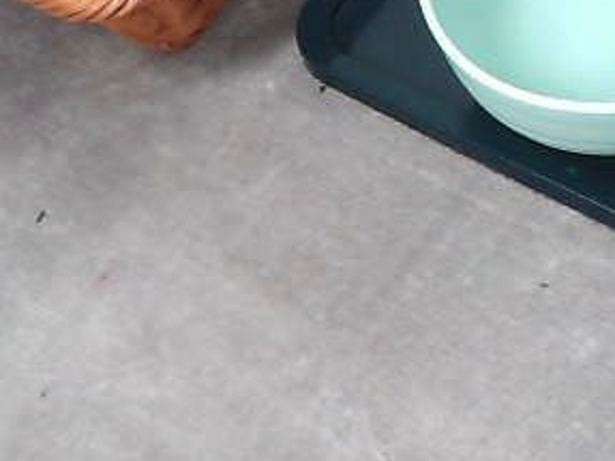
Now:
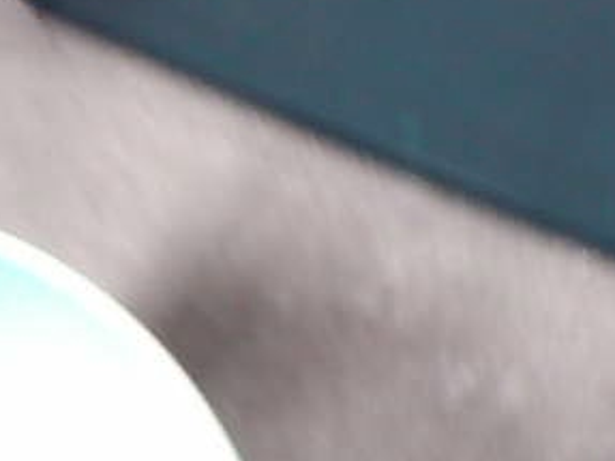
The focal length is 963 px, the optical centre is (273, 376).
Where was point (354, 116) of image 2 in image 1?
[533, 166]
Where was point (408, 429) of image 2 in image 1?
[541, 381]
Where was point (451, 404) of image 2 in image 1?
[575, 367]
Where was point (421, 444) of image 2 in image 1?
[549, 392]
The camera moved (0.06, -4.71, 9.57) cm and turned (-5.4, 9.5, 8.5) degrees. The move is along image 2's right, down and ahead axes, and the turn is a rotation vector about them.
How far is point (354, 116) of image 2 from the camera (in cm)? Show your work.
Same point in image 1: (533, 166)
Lens distortion: small
Corrected for the turn = (533, 166) rotated by (5.4, -9.5, -8.5) degrees = (332, 51)
Disparity in y = 51 − 116 = -65 px
Pixels from centre = 51 − 376 = -325 px
Depth = (focal length × move down − pixels from centre × move ahead) / disparity = (963 × (-4.71) − (-325) × 9.57) / (-65) = (-4535.73 − (-3110.25)) / (-65) = -1425.48 / (-65) = 21.9 cm
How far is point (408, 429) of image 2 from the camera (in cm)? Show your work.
Same point in image 1: (541, 381)
Lens distortion: small
Corrected for the turn = (541, 381) rotated by (5.4, -9.5, -8.5) degrees = (368, 264)
Disparity in y = 264 − 429 = -165 px
Pixels from centre = 264 − 376 = -112 px
Depth = (focal length × move down − pixels from centre × move ahead) / disparity = (963 × (-4.71) − (-112) × 9.57) / (-165) = (-4535.73 − (-1071.84)) / (-165) = -3463.89 / (-165) = 21.0 cm
